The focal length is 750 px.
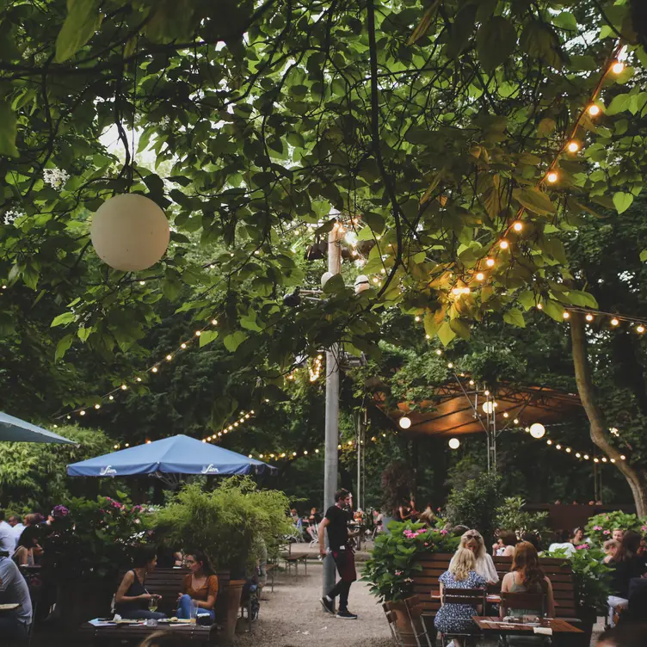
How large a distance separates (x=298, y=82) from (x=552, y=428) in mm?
22033

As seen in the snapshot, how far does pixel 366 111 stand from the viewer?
421 centimetres

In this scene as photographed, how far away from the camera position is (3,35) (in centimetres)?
261

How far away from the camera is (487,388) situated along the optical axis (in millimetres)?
16531

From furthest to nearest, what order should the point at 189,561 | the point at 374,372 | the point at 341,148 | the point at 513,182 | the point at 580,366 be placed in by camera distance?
1. the point at 374,372
2. the point at 580,366
3. the point at 189,561
4. the point at 341,148
5. the point at 513,182

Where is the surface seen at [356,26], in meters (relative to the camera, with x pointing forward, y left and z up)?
(4.11, -0.18, 1.62)

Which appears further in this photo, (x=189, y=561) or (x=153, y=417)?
(x=153, y=417)

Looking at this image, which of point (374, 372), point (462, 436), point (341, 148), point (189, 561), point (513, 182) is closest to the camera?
point (513, 182)

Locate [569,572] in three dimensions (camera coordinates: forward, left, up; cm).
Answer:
(900, -293, -297)

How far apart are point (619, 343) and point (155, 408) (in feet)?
47.1

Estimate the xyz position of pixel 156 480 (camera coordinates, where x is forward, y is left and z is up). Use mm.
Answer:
(23703, 5262, -4937)

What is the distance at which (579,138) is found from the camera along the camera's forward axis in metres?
4.04

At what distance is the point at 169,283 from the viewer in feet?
14.3

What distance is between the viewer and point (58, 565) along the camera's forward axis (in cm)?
959

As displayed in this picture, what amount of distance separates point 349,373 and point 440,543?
9.30 meters

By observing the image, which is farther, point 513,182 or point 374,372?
point 374,372

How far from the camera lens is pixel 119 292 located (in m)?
4.94

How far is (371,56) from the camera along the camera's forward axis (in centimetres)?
265

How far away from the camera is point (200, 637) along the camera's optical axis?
6.95 metres

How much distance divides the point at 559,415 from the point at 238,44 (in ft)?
62.1

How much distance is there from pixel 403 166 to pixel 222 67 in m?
1.23

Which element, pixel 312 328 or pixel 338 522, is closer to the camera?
pixel 312 328

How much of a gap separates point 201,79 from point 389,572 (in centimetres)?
697
